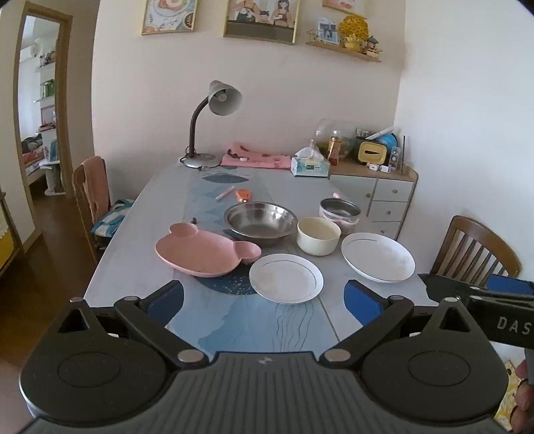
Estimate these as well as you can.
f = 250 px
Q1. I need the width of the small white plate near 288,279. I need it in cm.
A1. 15.5 centimeters

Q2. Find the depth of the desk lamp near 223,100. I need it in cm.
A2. 93.9 centimeters

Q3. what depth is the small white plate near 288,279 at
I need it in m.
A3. 0.518 meters

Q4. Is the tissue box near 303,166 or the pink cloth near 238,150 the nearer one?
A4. The tissue box

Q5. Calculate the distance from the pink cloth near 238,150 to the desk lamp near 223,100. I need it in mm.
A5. 377 millimeters

